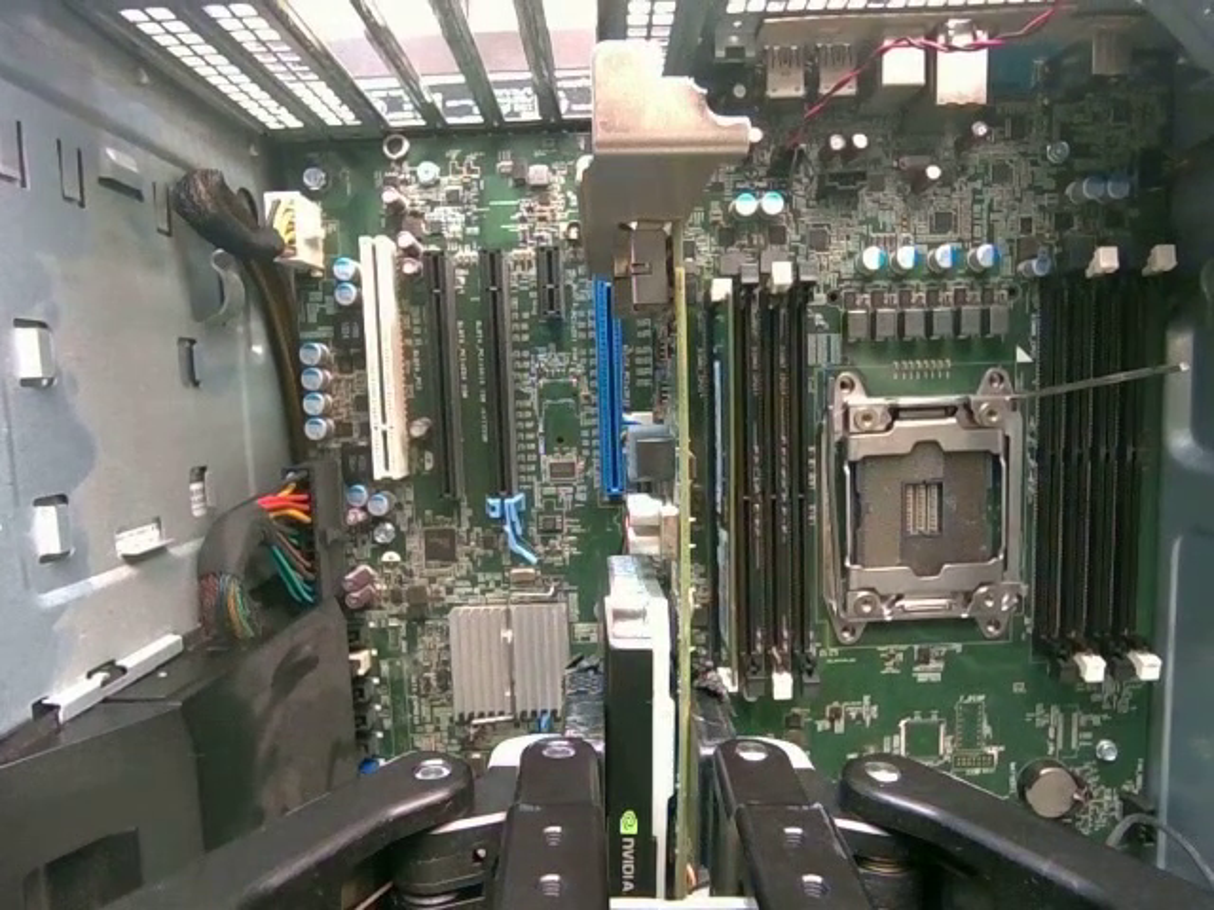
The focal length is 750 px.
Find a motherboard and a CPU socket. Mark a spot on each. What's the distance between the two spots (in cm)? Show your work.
Motherboard: pixel (924, 567), depth ≈ 28.0 cm
CPU socket: pixel (920, 473), depth ≈ 27.8 cm
Gap in the image plane ≈ 3.6 cm
Depth gap = 28.0 − 27.8 = 0.2 cm
Total distance = √(gap in the image plane² + depth gap²) = √(3.6² + 0.2²) = 3.6 cm
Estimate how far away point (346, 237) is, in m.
0.27
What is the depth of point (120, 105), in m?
0.19
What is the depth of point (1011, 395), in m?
0.27
